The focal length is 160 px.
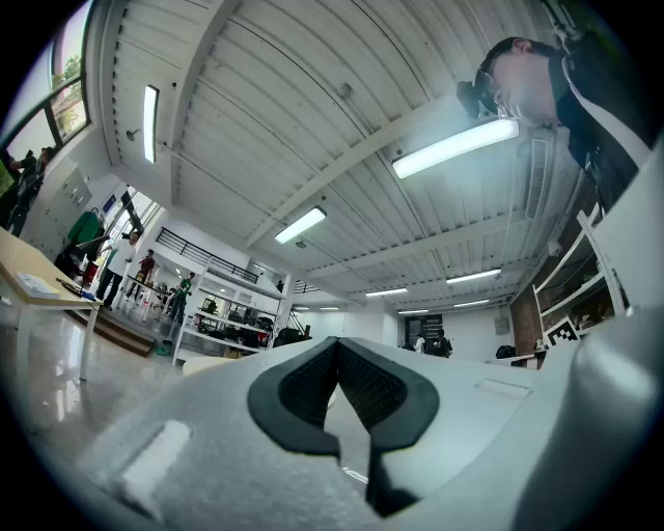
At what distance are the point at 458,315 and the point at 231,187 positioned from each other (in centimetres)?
727.4

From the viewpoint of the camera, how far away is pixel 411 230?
240.0 cm

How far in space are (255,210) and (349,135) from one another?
1942mm

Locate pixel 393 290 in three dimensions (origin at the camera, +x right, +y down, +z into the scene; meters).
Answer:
(1.464, 0.759, 3.723)

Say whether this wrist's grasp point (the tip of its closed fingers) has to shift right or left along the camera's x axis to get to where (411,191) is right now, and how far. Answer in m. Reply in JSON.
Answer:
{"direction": "right", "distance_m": 0.963}

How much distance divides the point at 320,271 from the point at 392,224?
2370mm

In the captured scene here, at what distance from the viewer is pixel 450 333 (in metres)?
4.512

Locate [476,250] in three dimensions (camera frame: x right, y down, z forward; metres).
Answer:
(2.765, -0.197, 2.435)

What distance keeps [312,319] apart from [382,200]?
5417mm

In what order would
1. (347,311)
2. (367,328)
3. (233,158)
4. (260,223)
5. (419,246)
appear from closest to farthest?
1. (233,158)
2. (419,246)
3. (260,223)
4. (367,328)
5. (347,311)

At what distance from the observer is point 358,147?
1.364 metres

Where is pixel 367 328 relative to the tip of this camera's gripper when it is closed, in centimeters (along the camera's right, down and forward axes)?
(107.0, 217.9, 473.5)

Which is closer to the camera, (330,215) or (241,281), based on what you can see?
(330,215)

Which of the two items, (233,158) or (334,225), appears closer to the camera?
(233,158)

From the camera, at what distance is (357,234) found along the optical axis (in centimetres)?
273.4

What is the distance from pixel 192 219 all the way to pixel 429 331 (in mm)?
7594

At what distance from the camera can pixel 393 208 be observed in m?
2.093

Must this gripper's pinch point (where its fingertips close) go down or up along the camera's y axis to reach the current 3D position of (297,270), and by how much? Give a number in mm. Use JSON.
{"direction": "down", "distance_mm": 214}

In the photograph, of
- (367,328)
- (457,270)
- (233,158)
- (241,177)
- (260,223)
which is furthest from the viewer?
(367,328)

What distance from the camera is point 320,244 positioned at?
10.511ft

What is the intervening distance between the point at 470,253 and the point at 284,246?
3955 mm

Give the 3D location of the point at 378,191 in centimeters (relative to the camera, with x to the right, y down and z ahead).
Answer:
(55.7, -89.6, 188.4)

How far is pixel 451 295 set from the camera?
4.482 meters

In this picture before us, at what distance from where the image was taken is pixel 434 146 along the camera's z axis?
960 mm

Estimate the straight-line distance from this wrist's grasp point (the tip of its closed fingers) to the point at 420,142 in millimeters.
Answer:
1884

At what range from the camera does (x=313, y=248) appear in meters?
3.334

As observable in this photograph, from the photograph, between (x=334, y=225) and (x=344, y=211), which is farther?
(x=334, y=225)
